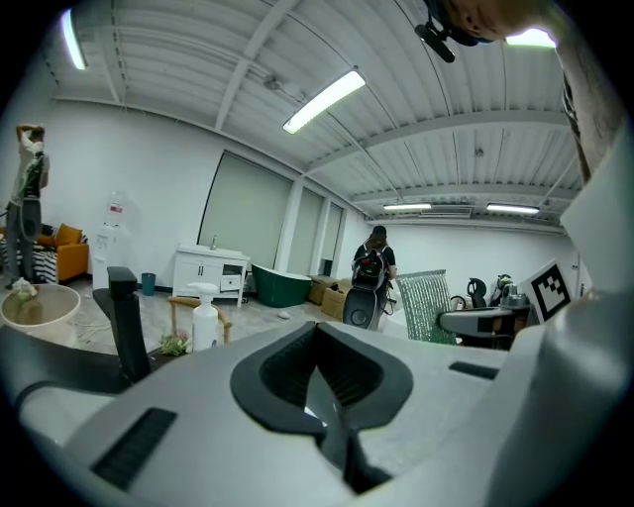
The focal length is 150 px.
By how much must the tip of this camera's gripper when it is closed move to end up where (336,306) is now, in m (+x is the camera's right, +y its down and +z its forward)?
(0.367, 0.930, 2.391)

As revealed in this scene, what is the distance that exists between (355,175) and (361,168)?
315 mm

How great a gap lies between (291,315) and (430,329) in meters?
2.40

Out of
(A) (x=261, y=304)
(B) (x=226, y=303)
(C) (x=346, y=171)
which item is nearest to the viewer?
(B) (x=226, y=303)

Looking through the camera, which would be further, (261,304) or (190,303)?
(261,304)

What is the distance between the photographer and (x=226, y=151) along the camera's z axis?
216.7 cm

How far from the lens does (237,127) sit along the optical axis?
1952 mm

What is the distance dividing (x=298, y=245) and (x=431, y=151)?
325.1cm

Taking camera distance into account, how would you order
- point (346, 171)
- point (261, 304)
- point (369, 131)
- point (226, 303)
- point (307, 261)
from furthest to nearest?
point (307, 261)
point (346, 171)
point (261, 304)
point (226, 303)
point (369, 131)

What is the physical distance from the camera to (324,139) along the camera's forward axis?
218.3 centimetres

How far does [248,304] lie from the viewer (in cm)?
231.7

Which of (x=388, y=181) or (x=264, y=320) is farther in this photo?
(x=388, y=181)

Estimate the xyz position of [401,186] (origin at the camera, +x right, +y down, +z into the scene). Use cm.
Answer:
(206.8, -152.5, 310.5)

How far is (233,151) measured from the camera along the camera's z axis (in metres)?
2.21

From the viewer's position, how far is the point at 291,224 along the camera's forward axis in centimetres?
319.1

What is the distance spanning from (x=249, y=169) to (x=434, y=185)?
3904 mm

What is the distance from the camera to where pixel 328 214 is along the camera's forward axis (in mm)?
3911

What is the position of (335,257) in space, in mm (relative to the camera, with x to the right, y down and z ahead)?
(624, 229, 4516)

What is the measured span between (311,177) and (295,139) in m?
1.03

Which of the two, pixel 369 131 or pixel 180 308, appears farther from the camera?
pixel 369 131

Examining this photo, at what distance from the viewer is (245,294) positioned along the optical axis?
8.122 ft

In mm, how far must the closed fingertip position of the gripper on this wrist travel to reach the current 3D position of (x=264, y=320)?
2151

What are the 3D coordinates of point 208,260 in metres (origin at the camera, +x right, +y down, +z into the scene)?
(-1.437, 0.142, 1.767)

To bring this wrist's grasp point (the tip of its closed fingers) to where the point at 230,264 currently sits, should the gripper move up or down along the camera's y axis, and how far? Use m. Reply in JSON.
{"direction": "down", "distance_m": 0.156}

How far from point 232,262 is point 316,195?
2713 mm

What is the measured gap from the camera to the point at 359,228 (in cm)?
496.9

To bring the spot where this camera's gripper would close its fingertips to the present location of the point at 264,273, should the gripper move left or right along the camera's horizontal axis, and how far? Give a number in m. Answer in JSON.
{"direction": "left", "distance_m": 0.828}
